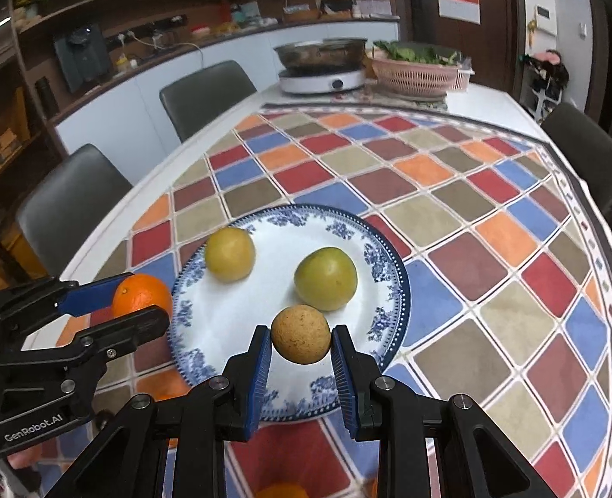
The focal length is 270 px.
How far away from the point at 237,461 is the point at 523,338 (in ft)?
0.831

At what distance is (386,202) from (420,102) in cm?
42.8

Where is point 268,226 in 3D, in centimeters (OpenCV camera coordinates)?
(-4.1, -2.5, 28.4)

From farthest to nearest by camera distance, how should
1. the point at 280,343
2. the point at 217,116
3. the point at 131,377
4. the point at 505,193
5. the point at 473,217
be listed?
the point at 217,116 > the point at 505,193 > the point at 473,217 > the point at 131,377 > the point at 280,343

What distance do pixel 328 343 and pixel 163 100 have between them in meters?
0.844

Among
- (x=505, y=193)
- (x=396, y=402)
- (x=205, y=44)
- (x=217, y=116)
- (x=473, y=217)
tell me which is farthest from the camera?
(x=205, y=44)

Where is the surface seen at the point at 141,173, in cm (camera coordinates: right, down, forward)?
(-66.9, -31.6, 90.9)

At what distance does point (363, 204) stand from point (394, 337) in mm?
168

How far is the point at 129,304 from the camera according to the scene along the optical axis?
0.406ft

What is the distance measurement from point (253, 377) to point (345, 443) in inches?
4.65

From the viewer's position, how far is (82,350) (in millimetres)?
75

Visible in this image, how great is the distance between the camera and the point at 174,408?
0.212ft

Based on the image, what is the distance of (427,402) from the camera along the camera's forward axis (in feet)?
0.222

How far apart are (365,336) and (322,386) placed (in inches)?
1.96

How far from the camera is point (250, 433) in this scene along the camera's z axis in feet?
0.210

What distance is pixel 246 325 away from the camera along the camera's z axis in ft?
0.707

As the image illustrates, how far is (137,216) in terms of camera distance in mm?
367

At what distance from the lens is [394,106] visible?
518 millimetres

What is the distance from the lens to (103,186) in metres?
0.628

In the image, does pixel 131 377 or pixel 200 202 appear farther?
pixel 200 202

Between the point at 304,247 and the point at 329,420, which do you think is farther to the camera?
the point at 304,247

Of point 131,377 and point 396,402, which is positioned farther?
point 131,377

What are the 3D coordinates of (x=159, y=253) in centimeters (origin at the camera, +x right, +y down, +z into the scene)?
(-18.4, 0.4, 29.8)
